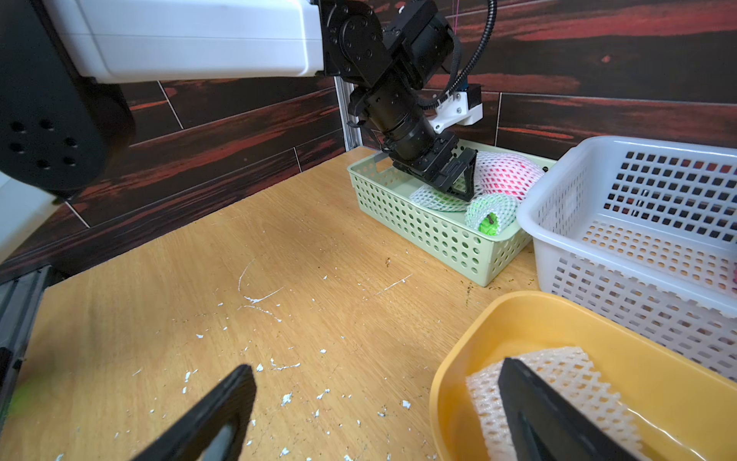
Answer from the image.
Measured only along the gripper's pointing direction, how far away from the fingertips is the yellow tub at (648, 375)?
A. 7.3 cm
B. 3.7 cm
A. 7.3 cm
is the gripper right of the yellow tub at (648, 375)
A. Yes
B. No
B. No
